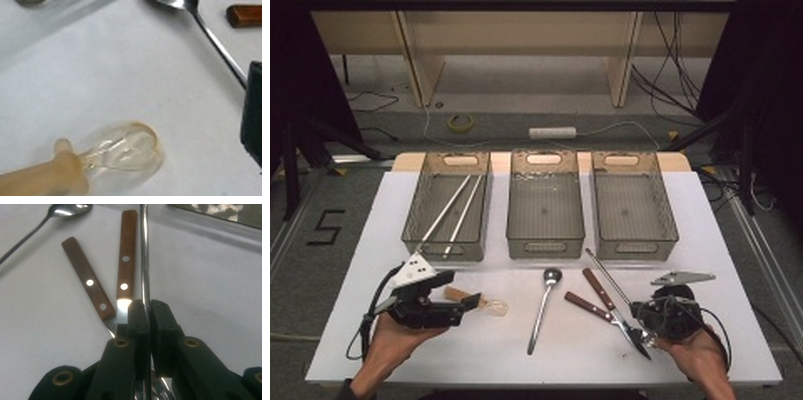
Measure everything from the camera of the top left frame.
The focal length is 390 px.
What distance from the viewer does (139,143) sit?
20.8 centimetres

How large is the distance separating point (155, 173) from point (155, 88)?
0.05 m

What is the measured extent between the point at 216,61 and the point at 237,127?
0.157 feet

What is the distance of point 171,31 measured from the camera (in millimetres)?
262

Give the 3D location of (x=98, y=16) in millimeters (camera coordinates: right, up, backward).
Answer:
(-22, 54, -253)

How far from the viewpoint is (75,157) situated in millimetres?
180

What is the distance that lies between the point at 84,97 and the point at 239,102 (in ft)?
0.31

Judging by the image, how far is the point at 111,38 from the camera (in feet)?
0.80

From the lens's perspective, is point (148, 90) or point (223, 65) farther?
point (223, 65)

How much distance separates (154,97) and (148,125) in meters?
0.02

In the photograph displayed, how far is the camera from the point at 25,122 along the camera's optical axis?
7.76 inches

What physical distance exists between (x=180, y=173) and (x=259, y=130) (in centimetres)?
11.1

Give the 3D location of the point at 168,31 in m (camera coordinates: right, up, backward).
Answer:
(0.024, 0.045, -0.261)

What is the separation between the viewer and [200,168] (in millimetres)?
210

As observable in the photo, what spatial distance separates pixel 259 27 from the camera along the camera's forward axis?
0.940 ft

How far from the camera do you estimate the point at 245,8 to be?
0.28m

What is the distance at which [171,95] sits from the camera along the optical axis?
0.23 metres

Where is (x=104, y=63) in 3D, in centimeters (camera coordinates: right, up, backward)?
(-1.7, 2.1, -23.2)
